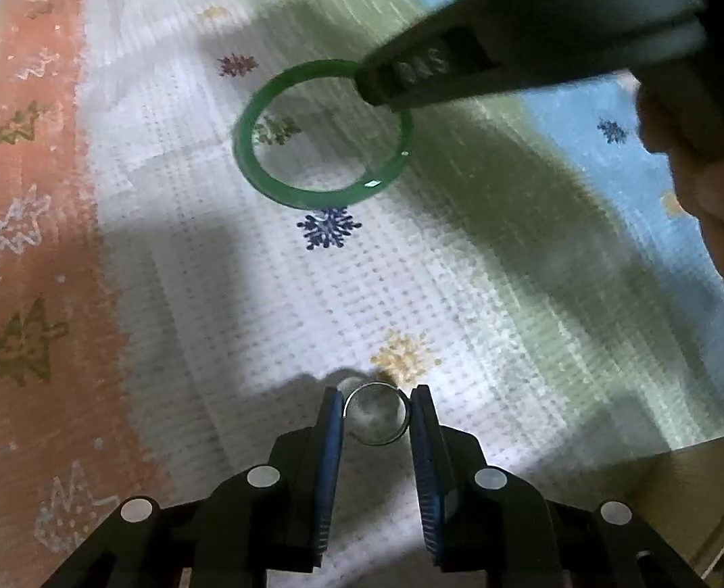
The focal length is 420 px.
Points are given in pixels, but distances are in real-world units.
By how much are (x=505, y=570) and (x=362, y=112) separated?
189mm

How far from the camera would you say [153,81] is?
0.181 m

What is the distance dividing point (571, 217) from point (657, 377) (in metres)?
0.086

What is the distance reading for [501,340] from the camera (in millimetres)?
149

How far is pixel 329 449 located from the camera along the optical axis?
0.303 ft

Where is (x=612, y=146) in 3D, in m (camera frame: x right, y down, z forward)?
(0.149, -0.089, 0.204)

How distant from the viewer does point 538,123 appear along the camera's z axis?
0.201 meters

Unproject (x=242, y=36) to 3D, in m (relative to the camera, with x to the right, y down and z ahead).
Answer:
(-0.071, -0.150, 0.202)

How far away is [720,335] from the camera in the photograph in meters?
0.161

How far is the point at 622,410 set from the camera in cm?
14.4

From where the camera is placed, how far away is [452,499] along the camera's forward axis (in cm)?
7.3

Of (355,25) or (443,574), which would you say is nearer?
(443,574)

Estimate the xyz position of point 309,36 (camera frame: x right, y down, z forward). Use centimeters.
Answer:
(-3.2, -14.9, 20.7)

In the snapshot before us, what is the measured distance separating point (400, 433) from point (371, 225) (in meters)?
0.079

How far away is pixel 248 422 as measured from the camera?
126 millimetres

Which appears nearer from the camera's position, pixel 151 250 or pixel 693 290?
pixel 151 250

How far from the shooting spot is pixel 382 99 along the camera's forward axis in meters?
0.083

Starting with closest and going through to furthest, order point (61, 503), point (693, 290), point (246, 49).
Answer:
point (61, 503) < point (693, 290) < point (246, 49)

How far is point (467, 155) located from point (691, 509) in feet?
0.571

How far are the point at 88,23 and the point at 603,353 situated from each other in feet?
1.221

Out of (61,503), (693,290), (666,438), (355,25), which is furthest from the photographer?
(355,25)

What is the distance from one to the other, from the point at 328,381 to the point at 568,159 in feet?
0.549

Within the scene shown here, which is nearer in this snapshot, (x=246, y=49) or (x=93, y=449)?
(x=93, y=449)
